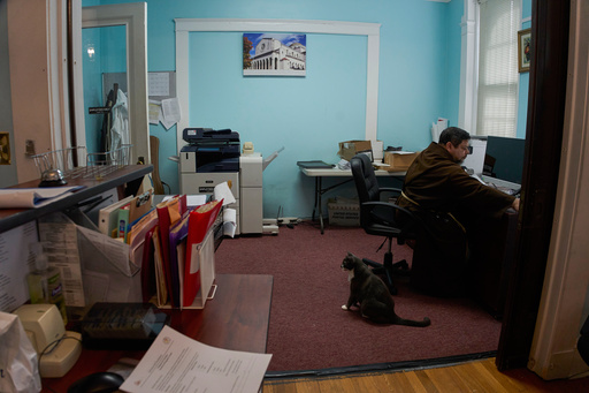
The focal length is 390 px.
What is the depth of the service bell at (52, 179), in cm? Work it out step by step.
Opposite edges: (38, 184), (67, 183)
True size ≈ 8.6 cm
Size in pixels = sqrt((67 - 38)^2 + (184 - 183)^2) = 29 px
Distance from the camera = focal length * true size / size in pixels = 390 * 8.6 / 29 = 115.7 cm
